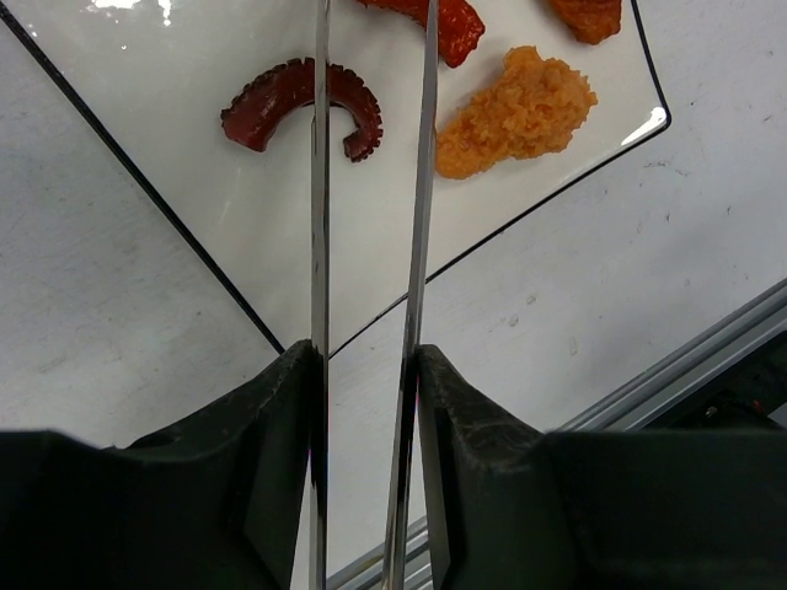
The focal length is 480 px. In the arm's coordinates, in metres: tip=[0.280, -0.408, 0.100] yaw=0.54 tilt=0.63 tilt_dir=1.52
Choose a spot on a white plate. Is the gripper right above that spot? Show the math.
White plate: pixel (154, 66)
Where the gripper would land: (310, 280)
Error right in the picture ≈ -0.050 m
Error up in the picture ≈ 0.085 m
Picture right, in the arm's axes = (cos(yaw), sin(yaw)) = (cos(0.54), sin(0.54)) = (0.858, 0.514)
Picture up, in the arm's axes = (-sin(yaw), cos(yaw)) = (-0.514, 0.858)
Move = error right · picture right + error up · picture up = -0.050 · (0.858, 0.514) + 0.085 · (-0.514, 0.858) = (-0.087, 0.047) m
Goal = tip + move = (0.280, -0.408) + (-0.087, 0.047) = (0.193, -0.361) m
Distance to move = √((-0.087)² + 0.047²) = 0.099 m
Lined up (within 0.02 m)? 0.099 ≥ 0.02, so no
